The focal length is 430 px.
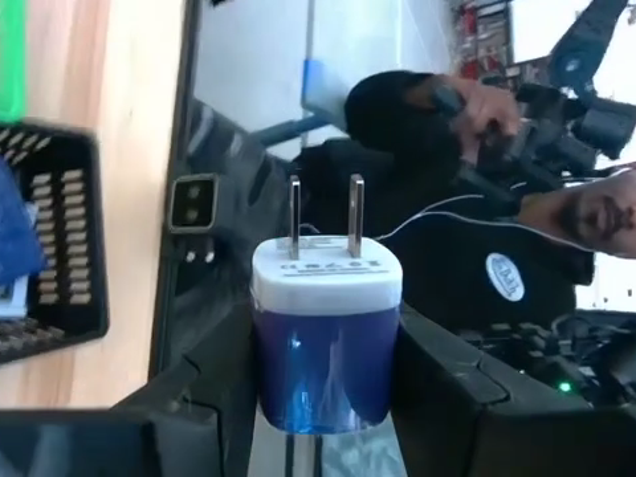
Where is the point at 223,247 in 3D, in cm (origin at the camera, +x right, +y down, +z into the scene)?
(-7.7, 0.7, 34.3)

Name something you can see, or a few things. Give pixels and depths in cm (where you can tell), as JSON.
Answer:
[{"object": "person", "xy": [456, 272]}, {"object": "blue-and-white USB wall charger", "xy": [326, 337], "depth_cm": 8.1}]

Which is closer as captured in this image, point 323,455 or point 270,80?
point 270,80

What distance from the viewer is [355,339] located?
0.082 m

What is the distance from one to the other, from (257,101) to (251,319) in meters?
1.822

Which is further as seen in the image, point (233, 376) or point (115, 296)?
point (115, 296)

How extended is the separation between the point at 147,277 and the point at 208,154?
12.8 cm

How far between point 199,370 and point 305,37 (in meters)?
2.426

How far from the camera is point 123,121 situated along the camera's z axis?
0.997 ft

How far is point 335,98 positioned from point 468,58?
5728 millimetres

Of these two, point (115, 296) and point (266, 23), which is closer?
point (115, 296)

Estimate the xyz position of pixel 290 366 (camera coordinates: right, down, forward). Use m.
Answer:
(-0.005, 0.025, 0.083)

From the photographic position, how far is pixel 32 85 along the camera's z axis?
9.63 inches

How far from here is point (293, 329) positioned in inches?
3.19

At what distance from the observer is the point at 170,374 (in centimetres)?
6.5

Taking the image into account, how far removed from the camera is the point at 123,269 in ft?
0.976

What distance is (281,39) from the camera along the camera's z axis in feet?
6.585

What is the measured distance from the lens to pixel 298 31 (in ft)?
7.124
